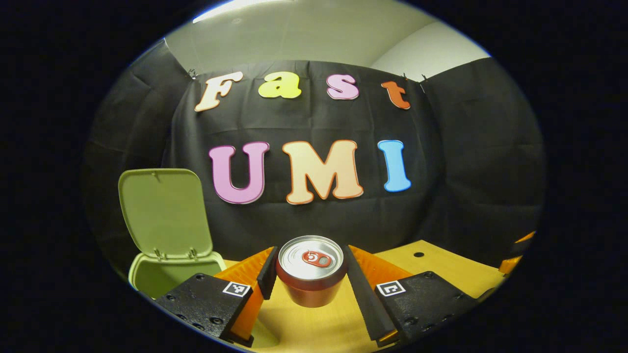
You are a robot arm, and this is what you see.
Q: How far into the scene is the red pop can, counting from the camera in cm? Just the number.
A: 9.8
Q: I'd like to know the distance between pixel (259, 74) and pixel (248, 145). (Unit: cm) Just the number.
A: 53.7
